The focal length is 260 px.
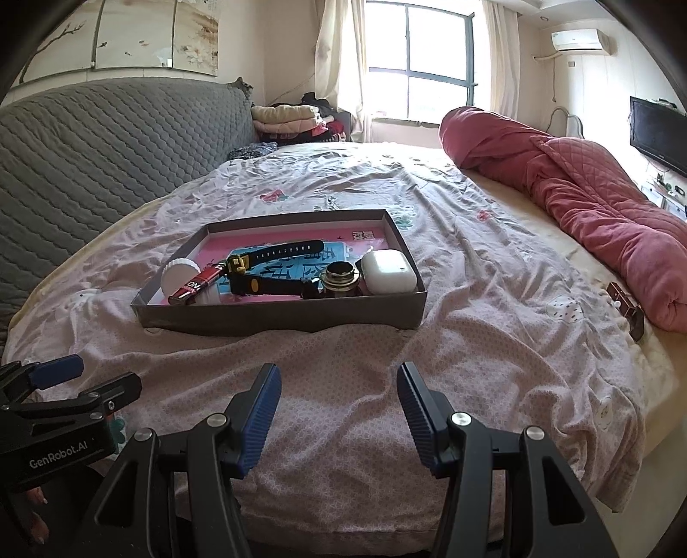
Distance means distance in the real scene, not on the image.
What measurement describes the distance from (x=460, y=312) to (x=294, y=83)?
9.864 feet

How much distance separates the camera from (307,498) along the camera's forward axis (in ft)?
0.414

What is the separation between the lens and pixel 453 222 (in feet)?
1.392

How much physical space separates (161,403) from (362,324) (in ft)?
0.620

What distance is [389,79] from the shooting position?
8.174ft

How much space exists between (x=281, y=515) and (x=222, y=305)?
0.566 feet

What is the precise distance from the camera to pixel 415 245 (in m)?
0.356

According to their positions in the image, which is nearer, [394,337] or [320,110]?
[394,337]

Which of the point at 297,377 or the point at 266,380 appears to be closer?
the point at 266,380

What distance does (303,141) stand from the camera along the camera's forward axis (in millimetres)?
1695

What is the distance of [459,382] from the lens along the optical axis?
183 mm

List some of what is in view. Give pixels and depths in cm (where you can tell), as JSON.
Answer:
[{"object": "grey quilted headboard", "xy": [107, 142]}, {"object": "wide bed", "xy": [493, 301], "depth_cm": 26.3}, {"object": "rolled red quilt", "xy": [579, 193]}]

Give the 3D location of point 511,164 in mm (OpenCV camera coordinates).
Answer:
(628, -503, 726)

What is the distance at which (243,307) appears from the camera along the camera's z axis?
21.5 centimetres

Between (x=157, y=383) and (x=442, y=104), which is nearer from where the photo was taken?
(x=157, y=383)

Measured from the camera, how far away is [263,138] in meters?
1.677

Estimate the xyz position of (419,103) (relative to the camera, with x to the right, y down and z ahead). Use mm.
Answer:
(1053, -2637, 2680)

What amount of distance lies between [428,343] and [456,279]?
4.70 inches
